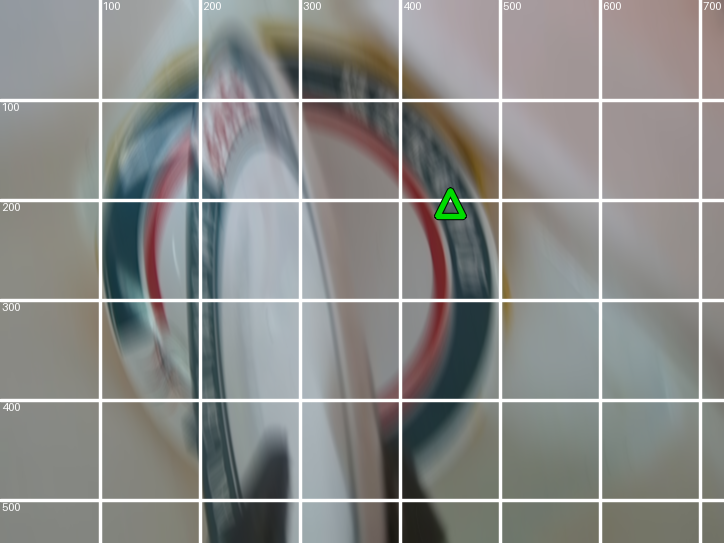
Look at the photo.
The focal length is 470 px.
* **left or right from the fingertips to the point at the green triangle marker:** right
